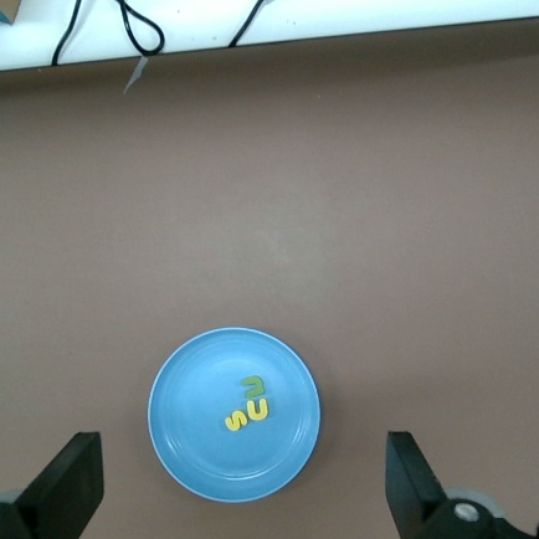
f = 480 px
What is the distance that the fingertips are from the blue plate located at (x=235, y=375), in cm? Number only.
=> 42.0
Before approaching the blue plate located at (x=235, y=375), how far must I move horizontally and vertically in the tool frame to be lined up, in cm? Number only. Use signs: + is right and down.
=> [-3.9, 11.2]
